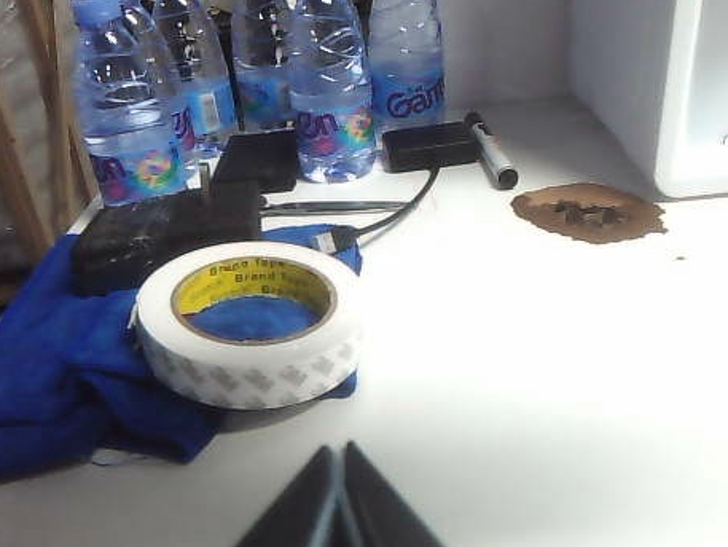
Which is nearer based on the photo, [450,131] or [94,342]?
[94,342]

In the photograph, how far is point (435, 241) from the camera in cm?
49.1

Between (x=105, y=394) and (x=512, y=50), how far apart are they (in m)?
0.510

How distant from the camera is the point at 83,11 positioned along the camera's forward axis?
48.8 cm

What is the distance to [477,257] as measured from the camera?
46.7 centimetres

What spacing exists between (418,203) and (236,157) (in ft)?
0.569

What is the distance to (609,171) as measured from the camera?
1.818 ft

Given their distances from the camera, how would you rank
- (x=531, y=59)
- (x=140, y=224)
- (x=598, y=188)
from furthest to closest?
(x=531, y=59) → (x=598, y=188) → (x=140, y=224)

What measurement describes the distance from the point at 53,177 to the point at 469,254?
1749mm

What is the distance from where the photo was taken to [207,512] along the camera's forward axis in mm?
310

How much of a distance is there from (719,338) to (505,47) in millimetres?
400

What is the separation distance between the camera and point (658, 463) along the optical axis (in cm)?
31.1

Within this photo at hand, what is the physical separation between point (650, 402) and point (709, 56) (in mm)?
265

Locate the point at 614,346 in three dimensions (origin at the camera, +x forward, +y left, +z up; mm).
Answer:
(379, -129, -38)

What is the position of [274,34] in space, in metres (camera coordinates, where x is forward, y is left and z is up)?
(0.628, 0.077, 0.206)

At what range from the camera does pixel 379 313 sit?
424 mm

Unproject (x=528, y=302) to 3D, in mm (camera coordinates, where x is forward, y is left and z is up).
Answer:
(419, -94, -17)

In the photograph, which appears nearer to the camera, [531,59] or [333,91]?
[333,91]

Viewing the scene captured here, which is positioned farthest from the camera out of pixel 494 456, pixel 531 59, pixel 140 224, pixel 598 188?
pixel 531 59

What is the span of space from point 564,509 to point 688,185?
0.286 m

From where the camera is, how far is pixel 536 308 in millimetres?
413

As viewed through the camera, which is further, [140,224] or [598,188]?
[598,188]

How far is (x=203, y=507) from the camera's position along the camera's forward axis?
312 mm
